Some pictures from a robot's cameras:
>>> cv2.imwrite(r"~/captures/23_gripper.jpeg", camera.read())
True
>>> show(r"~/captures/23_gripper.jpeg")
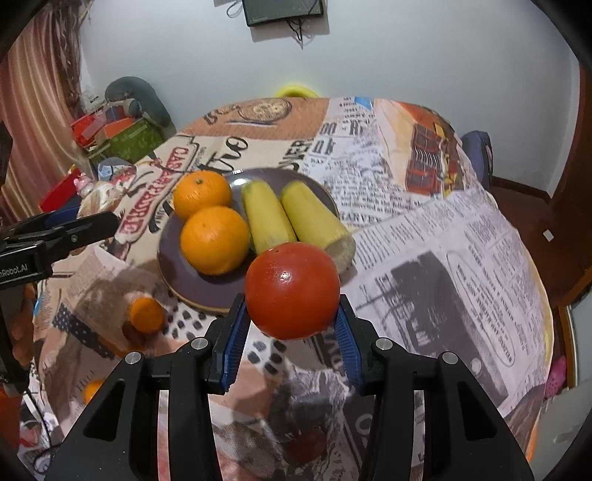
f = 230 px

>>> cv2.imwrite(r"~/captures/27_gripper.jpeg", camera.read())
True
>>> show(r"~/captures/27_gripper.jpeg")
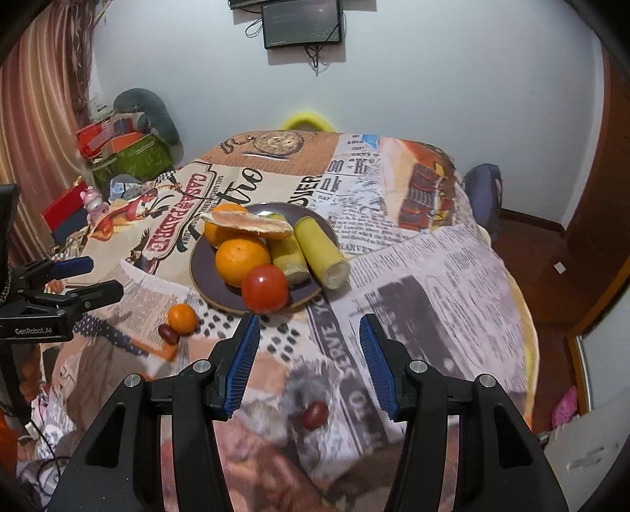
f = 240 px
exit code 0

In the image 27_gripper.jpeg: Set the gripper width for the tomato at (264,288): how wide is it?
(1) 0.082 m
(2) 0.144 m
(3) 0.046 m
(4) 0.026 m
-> (3)
